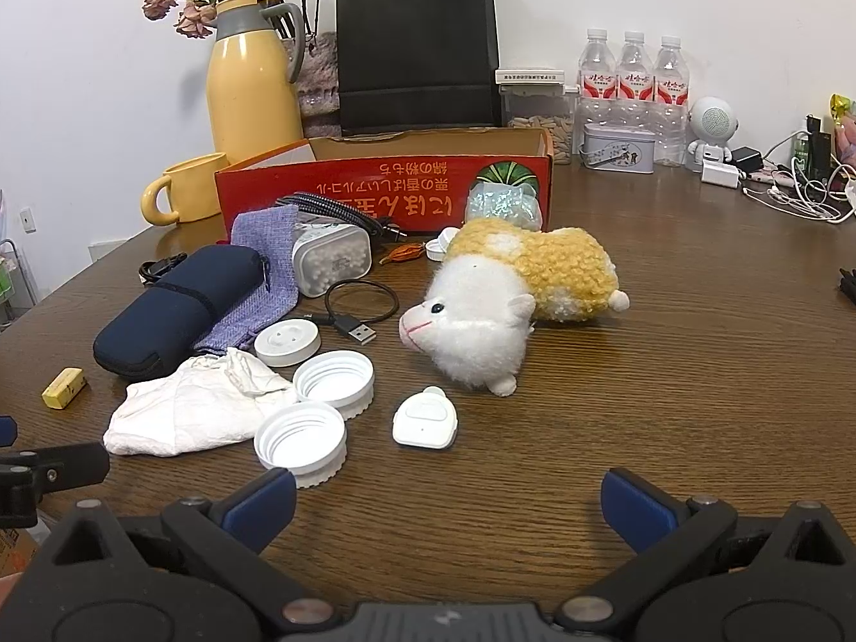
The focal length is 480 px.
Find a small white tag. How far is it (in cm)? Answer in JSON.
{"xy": [425, 420], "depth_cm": 20.9}
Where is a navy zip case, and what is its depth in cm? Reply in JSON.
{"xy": [180, 311], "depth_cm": 27.8}
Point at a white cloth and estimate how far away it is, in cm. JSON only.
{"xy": [196, 401], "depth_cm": 22.7}
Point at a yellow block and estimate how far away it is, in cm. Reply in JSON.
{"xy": [65, 388], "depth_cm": 24.3}
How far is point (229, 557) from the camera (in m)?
0.067
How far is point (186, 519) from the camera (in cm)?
7.7
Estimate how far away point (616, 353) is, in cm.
26.4
